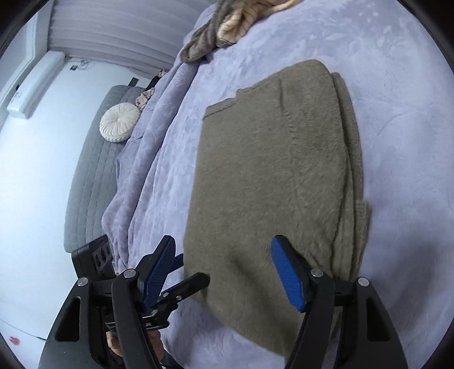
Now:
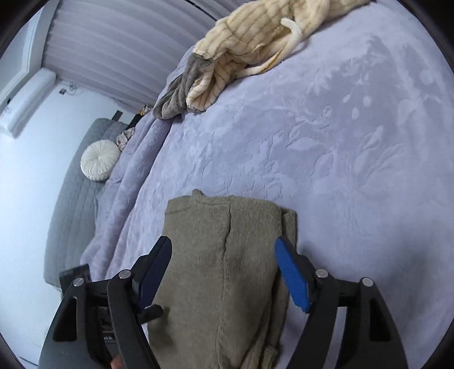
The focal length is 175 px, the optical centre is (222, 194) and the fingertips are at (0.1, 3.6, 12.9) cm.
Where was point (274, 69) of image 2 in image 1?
[298, 4]
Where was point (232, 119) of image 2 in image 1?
[269, 32]
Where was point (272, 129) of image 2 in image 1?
[306, 31]
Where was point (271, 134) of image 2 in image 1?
[307, 35]
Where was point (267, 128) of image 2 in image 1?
[302, 32]
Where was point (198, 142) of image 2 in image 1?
[235, 60]
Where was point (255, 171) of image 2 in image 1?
[298, 57]
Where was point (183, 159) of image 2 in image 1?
[219, 79]
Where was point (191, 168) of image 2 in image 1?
[229, 80]
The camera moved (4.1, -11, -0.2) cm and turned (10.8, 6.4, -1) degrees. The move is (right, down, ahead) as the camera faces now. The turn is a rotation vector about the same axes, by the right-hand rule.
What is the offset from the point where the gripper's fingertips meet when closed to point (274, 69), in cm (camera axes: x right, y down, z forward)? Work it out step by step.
Match in image 1: (298, 4)
Lens distortion: too large to triangulate
Estimated depth ≈ 22.2 cm
Right of the camera ≈ 8.5 cm
Down from the camera ≈ -20.3 cm
Offset = (right, down, depth) - fingertips = (8.5, -20.3, 22.2) - (0.1, 3.6, 12.9) = (8.4, -23.9, 9.3) cm
Between the fingers? no
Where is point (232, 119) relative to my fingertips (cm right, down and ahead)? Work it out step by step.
Match in image 1: (269, 32)
Lens distortion: too large to triangulate
Estimated depth ≈ 23.9 cm
Right of the camera ≈ 1.4 cm
Down from the camera ≈ -11.0 cm
Offset = (right, down, depth) - fingertips = (1.4, -11.0, 23.9) - (0.1, 3.6, 12.9) = (1.3, -14.6, 11.0) cm
Between the fingers? no
